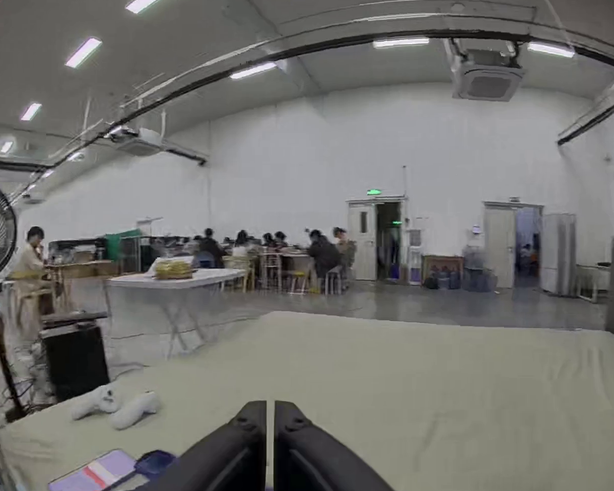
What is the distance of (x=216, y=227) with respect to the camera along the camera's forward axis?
8.953 meters

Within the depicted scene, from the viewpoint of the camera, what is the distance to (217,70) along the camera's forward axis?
6022 millimetres

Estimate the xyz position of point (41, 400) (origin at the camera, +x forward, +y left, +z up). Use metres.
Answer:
(0.997, 1.521, -0.861)

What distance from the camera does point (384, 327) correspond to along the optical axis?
4.268ft

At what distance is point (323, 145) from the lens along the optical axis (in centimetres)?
784.5

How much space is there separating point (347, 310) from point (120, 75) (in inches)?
286.48

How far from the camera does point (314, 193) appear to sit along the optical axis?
26.053 feet

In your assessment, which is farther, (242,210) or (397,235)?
(242,210)

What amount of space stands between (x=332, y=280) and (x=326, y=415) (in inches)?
196.27

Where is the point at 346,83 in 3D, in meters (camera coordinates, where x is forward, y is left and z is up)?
(7.287, -1.177, 4.510)

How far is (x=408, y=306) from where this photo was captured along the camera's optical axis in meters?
4.492

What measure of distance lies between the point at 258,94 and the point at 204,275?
7906 millimetres

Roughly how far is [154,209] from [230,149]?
378.2 centimetres

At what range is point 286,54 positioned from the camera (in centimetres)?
370.4

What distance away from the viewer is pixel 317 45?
3502 mm

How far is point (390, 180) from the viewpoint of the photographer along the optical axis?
7.269m

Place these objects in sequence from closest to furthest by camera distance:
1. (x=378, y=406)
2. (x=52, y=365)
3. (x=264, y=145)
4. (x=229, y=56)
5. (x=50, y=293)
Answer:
(x=378, y=406)
(x=52, y=365)
(x=50, y=293)
(x=229, y=56)
(x=264, y=145)

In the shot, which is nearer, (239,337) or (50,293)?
(239,337)

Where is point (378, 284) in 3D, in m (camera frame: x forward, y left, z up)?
(6.764, -1.735, -0.914)

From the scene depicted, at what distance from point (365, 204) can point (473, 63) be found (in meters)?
4.743

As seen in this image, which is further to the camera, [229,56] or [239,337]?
[229,56]

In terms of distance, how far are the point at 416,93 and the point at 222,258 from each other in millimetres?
6660

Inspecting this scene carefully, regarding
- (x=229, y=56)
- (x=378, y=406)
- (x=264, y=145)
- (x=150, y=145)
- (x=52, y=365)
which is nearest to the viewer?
(x=378, y=406)
